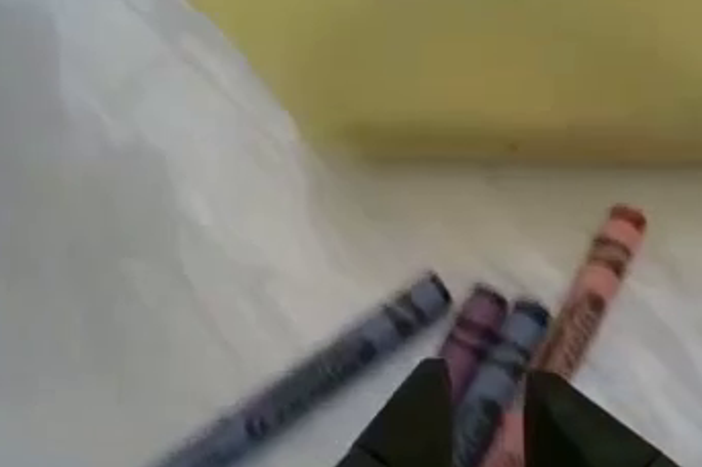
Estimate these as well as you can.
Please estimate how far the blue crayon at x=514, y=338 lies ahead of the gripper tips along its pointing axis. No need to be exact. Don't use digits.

five centimetres

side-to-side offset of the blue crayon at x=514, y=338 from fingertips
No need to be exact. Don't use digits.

right by one centimetre

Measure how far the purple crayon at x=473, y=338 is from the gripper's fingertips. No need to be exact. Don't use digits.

five centimetres

